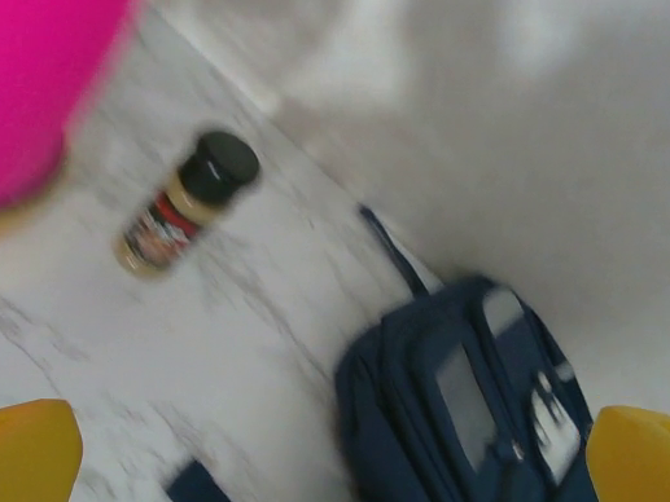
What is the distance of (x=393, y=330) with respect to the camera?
0.387 meters

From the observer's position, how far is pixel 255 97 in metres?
0.518

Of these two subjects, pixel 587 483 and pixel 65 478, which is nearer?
pixel 65 478

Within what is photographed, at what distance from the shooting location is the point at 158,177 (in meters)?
0.373

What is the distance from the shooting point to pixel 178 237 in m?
0.292

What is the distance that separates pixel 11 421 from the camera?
7.8 centimetres

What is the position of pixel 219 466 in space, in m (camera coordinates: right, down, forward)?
(-0.067, 0.124, 0.285)

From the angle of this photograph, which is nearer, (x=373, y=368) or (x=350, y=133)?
(x=373, y=368)

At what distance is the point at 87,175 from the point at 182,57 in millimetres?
196

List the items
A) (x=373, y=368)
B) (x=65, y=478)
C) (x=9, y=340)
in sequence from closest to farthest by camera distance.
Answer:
(x=65, y=478) < (x=9, y=340) < (x=373, y=368)

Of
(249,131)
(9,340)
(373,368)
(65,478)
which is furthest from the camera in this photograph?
(249,131)

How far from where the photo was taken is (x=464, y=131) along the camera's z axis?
0.492 metres

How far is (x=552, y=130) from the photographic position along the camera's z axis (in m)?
0.473

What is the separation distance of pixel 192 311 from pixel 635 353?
1.796ft

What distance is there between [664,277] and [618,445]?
547 mm

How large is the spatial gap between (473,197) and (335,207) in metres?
0.145

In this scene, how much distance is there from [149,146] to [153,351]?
0.548 ft

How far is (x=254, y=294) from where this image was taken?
0.379m

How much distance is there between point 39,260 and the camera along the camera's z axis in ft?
0.907

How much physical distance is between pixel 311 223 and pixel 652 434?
1.355 ft

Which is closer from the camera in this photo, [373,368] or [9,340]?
[9,340]

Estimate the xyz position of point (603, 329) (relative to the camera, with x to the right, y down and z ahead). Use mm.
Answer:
(319, 94, 601)

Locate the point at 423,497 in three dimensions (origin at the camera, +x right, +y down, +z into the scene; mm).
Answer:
(54, 152, 306)
